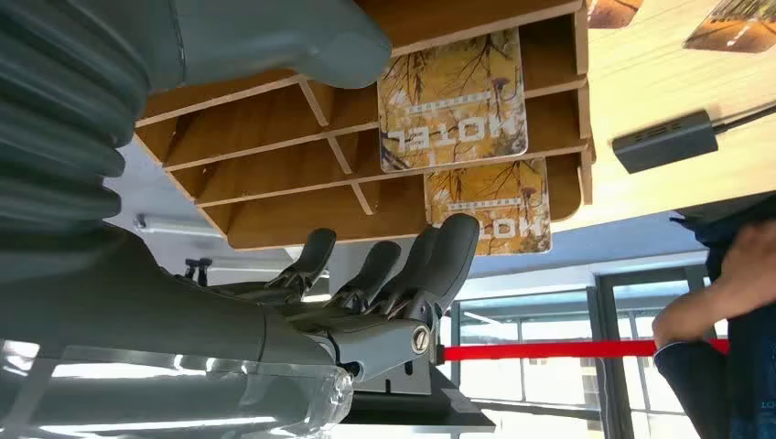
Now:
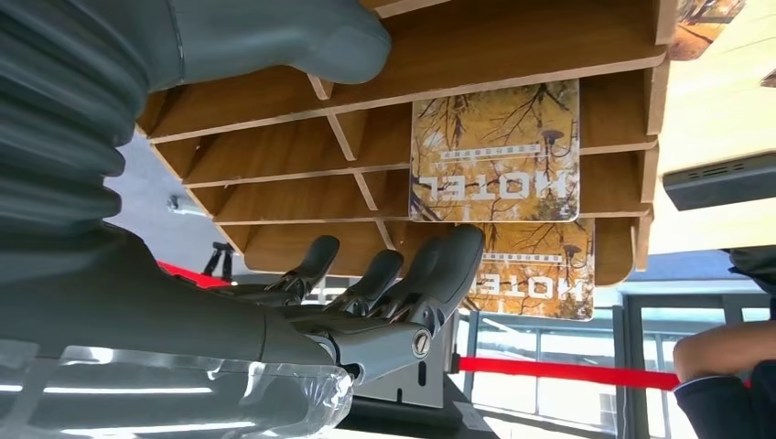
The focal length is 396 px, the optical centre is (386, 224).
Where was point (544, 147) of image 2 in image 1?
[494, 93]
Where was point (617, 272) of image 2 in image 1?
[568, 206]
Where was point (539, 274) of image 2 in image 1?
[502, 217]
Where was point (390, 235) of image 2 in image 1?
[366, 199]
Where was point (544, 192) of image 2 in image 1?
[498, 132]
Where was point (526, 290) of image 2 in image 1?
[492, 232]
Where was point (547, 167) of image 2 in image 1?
[498, 110]
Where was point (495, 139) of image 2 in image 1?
[452, 91]
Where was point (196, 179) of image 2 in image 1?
[176, 161]
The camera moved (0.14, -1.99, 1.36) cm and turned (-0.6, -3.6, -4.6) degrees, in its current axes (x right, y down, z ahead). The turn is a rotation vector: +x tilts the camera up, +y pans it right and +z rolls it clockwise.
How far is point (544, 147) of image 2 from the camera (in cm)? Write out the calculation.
Match in image 1: (494, 93)
Lens distortion: small
Corrected for the turn = (494, 93) rotated by (0.6, 3.6, 4.6) degrees = (532, 96)
Shift in y = 96 - 147 = -51 px
Pixels from centre = 96 - 224 = -128 px
Depth = (focal length × move down - pixels from centre × move ahead) / shift = (396 × (-1.99) - (-128) × 1.36) / (-51) = (-788.04 - (-174.08)) / (-51) = -613.96 / (-51) = 12.0 cm
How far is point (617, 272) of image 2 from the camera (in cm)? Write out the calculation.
Match in image 1: (568, 206)
Lens distortion: small
Corrected for the turn = (568, 206) rotated by (0.6, 3.6, 4.6) degrees = (600, 217)
Shift in y = 217 - 272 = -55 px
Pixels from centre = 217 - 224 = -7 px
Depth = (focal length × move down - pixels from centre × move ahead) / shift = (396 × (-1.99) - (-7) × 1.36) / (-55) = (-788.04 - (-9.52)) / (-55) = -778.52 / (-55) = 14.2 cm
